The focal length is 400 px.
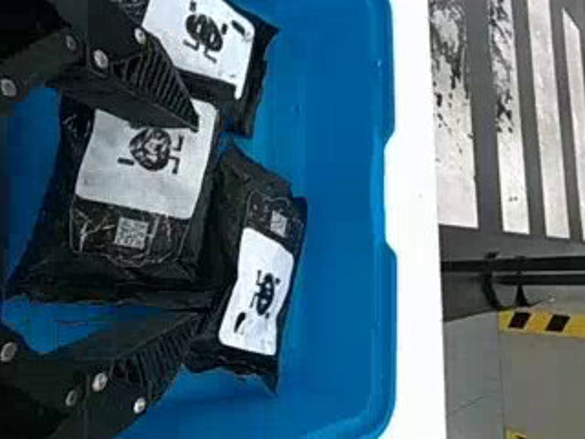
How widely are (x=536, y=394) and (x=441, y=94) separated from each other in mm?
1595

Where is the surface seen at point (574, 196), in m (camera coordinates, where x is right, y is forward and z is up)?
(2.397, 3.118, 0.195)

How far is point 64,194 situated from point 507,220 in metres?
2.477

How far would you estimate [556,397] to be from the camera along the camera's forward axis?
1.809 m

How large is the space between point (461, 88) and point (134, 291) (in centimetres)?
222.7

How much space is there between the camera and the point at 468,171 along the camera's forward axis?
2.008 metres

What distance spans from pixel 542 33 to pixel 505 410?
2867 mm

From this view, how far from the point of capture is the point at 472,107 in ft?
6.933

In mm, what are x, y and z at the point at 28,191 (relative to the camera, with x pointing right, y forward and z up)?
(-132, 214, 14)

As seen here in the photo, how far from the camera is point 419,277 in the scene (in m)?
0.406

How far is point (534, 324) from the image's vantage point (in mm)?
1917

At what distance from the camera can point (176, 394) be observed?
0.808 ft

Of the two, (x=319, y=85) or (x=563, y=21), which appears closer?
(x=319, y=85)

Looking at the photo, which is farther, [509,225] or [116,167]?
[509,225]

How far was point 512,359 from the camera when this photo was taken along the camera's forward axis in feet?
6.464

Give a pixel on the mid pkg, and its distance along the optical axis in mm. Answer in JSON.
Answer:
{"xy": [147, 169], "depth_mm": 195}

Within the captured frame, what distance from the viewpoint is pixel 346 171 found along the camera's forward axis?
0.288 metres

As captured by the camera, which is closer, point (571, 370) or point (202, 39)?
point (202, 39)
